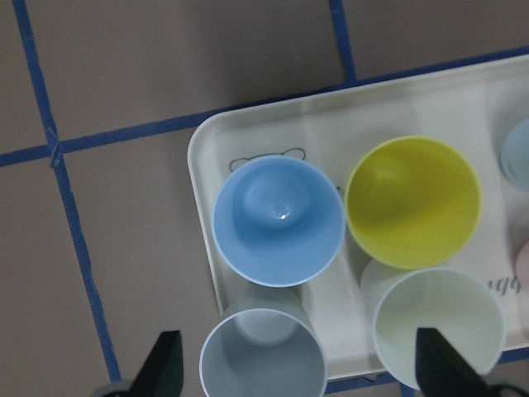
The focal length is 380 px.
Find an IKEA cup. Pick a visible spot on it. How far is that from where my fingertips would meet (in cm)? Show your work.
Where the fingertips would meet: at (296, 337), depth ≈ 16.0 cm
IKEA cup: at (278, 218), depth ≈ 28.2 cm
Ahead = object depth - fingertip depth = 28.2 - 16.0 = 12.2 cm
Right of the fingertips ≈ -0.4 cm
Down from the fingertips ≈ -4.3 cm
Distance = √(ahead² + right² + down²) = √(12.2² + (-0.4)² + (-4.3)²) = 12.9 cm
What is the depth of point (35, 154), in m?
0.282
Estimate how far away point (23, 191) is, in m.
0.285
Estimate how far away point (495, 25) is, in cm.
27.4
